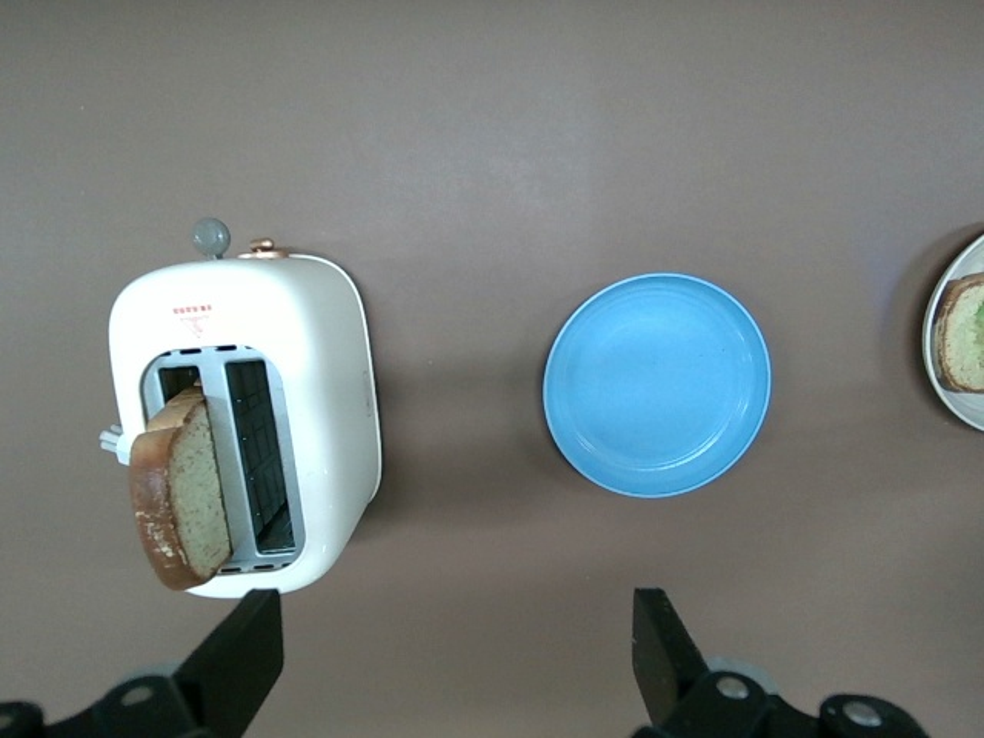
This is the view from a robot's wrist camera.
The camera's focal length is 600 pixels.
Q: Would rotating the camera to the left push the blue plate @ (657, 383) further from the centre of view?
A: yes
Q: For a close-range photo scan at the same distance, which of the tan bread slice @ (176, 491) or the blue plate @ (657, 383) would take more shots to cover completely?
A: the blue plate
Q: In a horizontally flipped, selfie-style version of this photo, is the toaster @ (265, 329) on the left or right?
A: right
